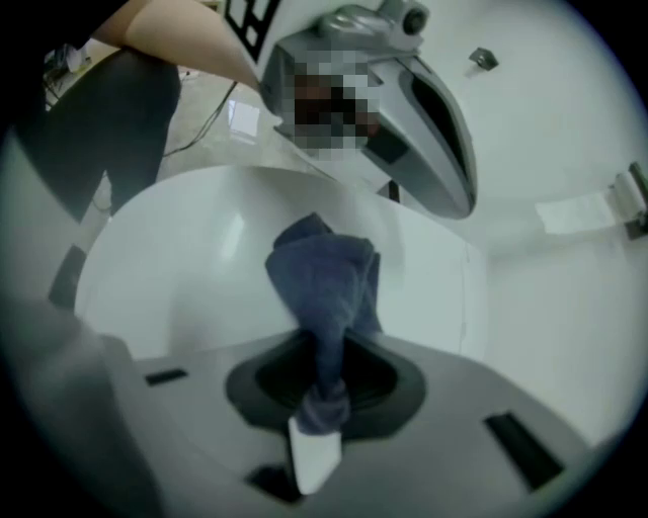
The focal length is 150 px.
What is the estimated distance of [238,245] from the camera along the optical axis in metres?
0.100

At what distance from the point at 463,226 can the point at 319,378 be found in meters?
0.768

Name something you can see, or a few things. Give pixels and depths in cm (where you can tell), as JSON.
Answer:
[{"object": "cloth", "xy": [327, 283], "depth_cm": 10.4}, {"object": "lid", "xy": [171, 272]}]

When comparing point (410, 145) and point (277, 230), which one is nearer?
point (410, 145)

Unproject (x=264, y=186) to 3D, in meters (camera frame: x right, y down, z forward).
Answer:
(-0.050, -0.057, 0.114)

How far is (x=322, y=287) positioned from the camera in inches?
4.04

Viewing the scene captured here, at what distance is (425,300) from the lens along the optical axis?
0.172 m

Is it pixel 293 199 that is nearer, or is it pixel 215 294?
pixel 215 294

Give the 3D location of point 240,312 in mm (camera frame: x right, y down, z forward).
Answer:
(-58, 38, 94)

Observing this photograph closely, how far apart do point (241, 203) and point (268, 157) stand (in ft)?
2.446

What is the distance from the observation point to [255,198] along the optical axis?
0.110 m

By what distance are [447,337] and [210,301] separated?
0.983 feet

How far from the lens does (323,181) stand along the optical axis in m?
0.139

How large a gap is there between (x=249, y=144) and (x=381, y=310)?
90.3 cm

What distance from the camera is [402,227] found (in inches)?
6.88

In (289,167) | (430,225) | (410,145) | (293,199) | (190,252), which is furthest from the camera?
(289,167)

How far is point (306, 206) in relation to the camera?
127 millimetres

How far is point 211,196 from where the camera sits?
0.095m
